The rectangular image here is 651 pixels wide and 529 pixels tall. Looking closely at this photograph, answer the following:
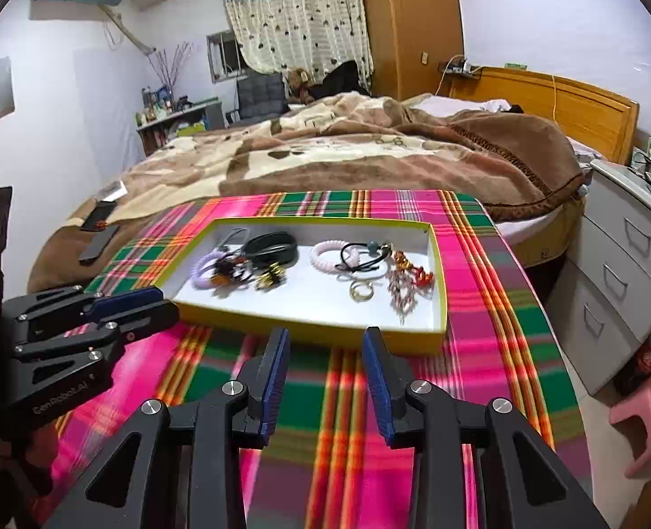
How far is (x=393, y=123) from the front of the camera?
1.131 meters

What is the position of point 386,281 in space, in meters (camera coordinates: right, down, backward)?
(0.060, 0.017, -0.268)

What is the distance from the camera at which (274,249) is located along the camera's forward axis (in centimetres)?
29.9

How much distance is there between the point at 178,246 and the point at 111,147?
6.823 ft

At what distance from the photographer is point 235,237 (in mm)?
349

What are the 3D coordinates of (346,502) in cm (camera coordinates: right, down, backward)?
(1.3, 14.3, -11.9)

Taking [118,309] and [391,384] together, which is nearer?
[391,384]

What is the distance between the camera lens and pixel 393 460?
0.138 meters

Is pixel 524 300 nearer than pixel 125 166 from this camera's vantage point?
Yes

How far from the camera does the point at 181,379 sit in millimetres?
197

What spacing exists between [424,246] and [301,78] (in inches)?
95.19

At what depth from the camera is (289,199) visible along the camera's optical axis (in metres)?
0.447

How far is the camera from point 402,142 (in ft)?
2.883

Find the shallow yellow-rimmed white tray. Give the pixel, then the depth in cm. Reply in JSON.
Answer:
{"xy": [307, 324], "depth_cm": 20.0}

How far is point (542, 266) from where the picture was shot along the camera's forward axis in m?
0.712

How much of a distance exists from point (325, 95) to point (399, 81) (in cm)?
72.2

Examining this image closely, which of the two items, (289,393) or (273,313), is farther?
(273,313)

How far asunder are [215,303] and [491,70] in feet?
6.110
